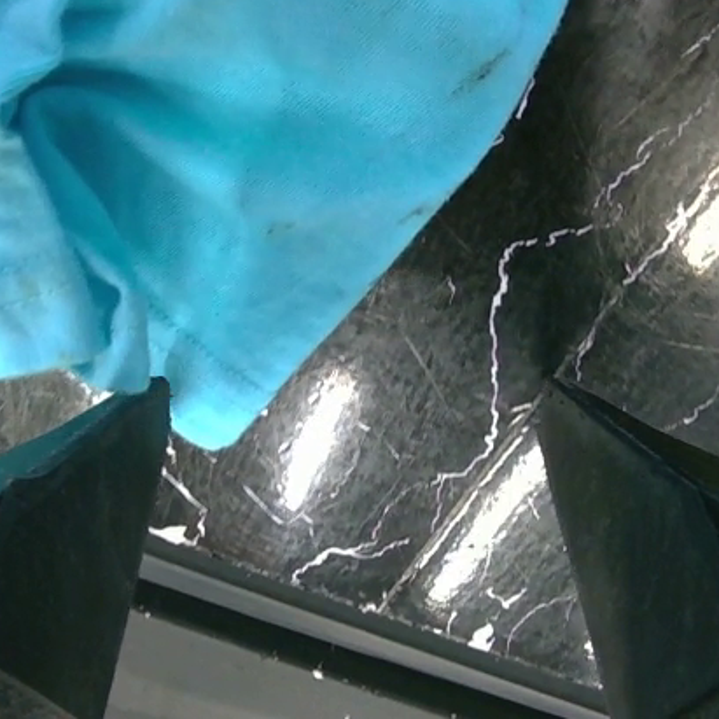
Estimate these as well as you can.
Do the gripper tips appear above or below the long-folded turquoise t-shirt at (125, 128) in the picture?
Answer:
below
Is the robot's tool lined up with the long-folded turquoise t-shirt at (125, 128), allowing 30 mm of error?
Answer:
no
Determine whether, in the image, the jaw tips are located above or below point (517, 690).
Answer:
above
